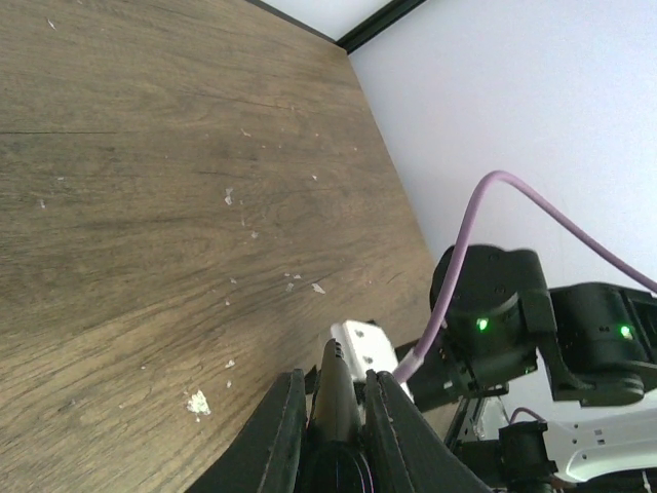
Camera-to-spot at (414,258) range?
746 millimeters
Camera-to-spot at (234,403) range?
326 millimeters
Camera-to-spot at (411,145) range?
850 millimeters
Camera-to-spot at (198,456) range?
286 millimeters
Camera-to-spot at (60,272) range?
253 millimeters
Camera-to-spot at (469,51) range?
767 millimeters
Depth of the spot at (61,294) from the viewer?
250 millimeters
